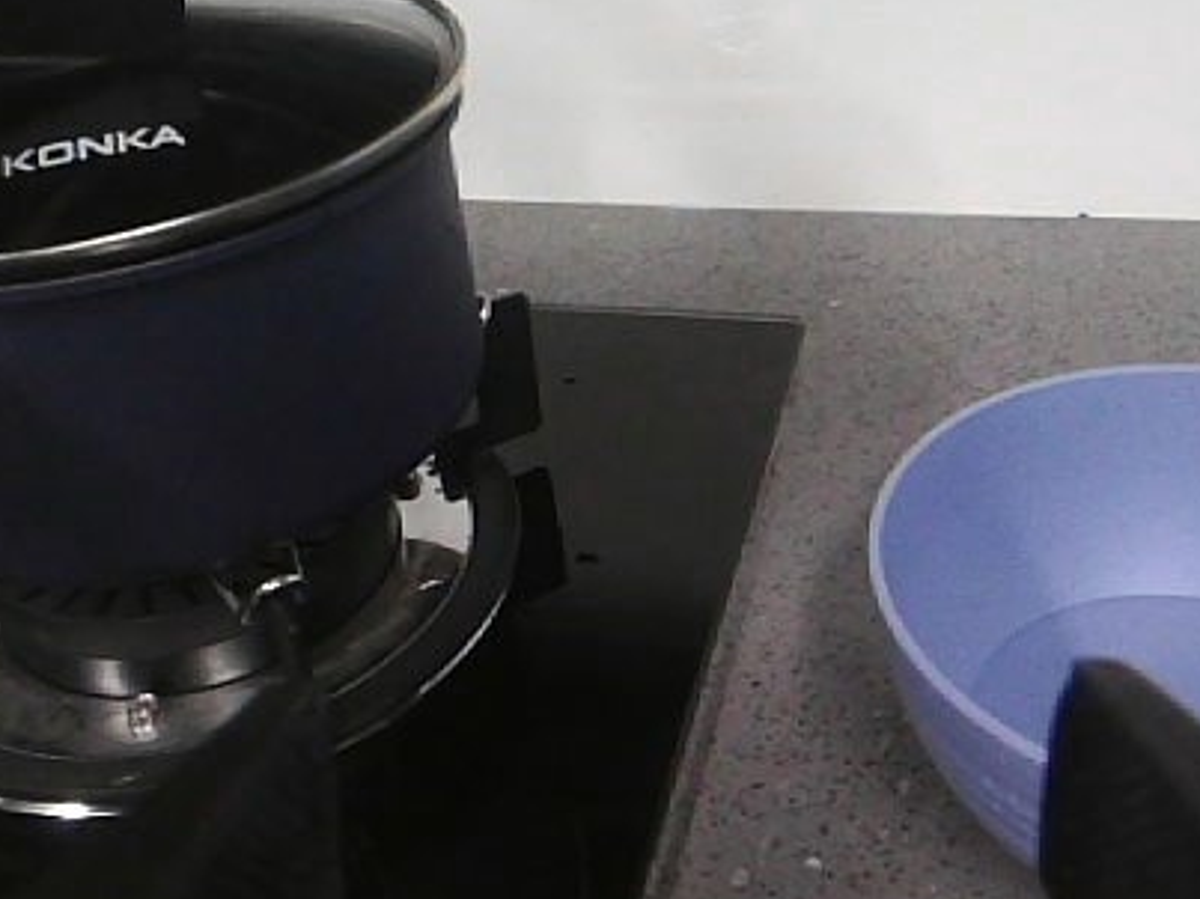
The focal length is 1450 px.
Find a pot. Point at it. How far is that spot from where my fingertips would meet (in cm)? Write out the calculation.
Where the fingertips would meet: pixel (713, 772), depth: about 11.7 cm
Pot: pixel (120, 331), depth: about 29.5 cm
Ahead = object depth - fingertip depth = 29.5 - 11.7 = 17.8 cm
Right of the fingertips: about -11.8 cm
Down from the fingertips: about -4.1 cm
Straight-line distance = sqrt(ahead^2 + right^2 + down^2) = sqrt(17.8^2 + (-11.8)^2 + (-4.1)^2) = 21.7 cm
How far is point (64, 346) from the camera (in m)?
0.29
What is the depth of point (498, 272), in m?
0.59
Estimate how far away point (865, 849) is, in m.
0.34
